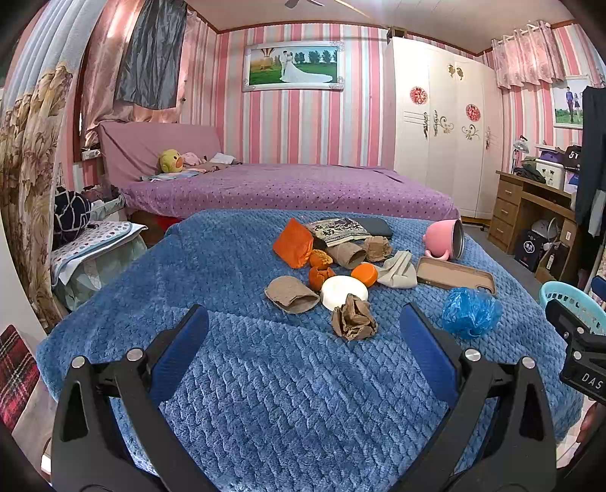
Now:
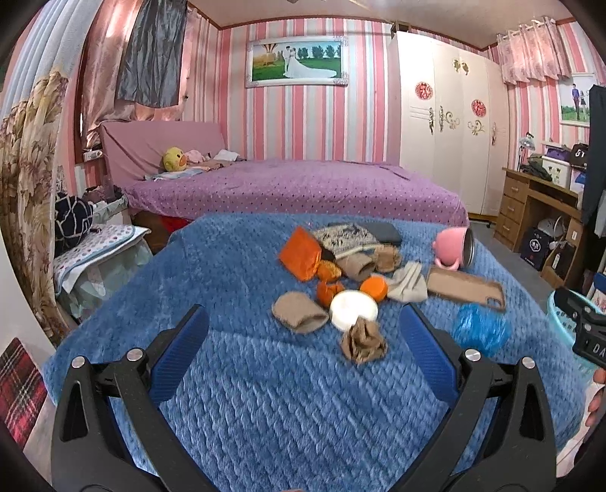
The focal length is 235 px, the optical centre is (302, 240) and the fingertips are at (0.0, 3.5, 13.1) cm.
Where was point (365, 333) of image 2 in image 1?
[354, 310]
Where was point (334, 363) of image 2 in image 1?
[324, 340]
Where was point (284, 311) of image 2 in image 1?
[276, 292]
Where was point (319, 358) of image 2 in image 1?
[310, 335]
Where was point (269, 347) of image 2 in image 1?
[261, 325]
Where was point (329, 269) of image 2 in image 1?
[321, 257]
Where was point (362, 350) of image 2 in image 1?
[352, 327]
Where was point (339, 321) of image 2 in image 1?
[330, 303]
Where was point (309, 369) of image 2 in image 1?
[300, 346]
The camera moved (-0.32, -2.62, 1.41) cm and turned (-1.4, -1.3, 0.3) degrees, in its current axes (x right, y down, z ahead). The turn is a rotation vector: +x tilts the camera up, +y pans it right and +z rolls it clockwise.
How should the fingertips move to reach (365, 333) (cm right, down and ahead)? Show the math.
In image 1: (354, 310)
Lens distortion: too large to triangulate
Estimated depth ≈ 20.8 cm
Right of the camera ≈ 6.0 cm
Down from the camera ≈ 8.9 cm
Offset = (right, down, depth) - fingertips = (6.0, 8.9, 20.8) - (0.0, 3.5, 13.1) = (6.0, 5.4, 7.7) cm
Between the fingers? no
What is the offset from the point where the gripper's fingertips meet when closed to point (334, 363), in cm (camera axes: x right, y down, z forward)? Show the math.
In image 1: (324, 340)
Lens distortion: too large to triangulate
Estimated depth ≈ 20.5 cm
Right of the camera ≈ 3.1 cm
Down from the camera ≈ 11.9 cm
Offset = (right, down, depth) - fingertips = (3.1, 11.9, 20.5) - (0.0, 3.5, 13.1) = (3.1, 8.4, 7.4) cm
Between the fingers? no
